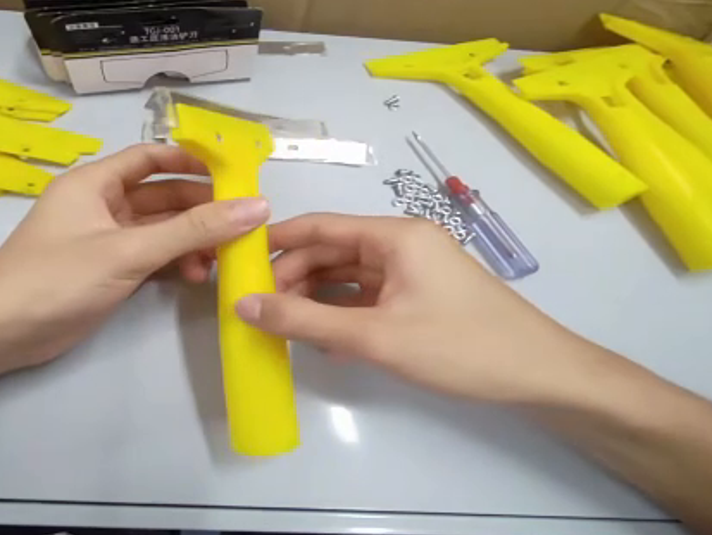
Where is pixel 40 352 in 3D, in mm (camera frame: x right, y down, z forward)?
(-124, 46, 201)

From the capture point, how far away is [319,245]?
0.240m

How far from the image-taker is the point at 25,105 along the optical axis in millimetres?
284

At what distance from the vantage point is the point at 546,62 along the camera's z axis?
38.0 cm

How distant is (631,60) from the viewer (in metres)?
0.393

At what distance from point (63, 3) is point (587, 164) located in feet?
1.026

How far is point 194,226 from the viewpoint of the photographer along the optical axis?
0.640 ft

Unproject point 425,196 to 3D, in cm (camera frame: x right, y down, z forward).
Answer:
(3.7, -5.5, 33.2)

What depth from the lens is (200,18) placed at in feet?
0.892

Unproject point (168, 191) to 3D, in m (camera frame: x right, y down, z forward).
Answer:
(-0.088, -0.047, 0.246)

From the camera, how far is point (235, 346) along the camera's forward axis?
221 mm

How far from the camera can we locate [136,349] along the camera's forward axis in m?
0.248

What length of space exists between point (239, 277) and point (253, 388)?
5.8 cm

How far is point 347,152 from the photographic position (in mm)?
323
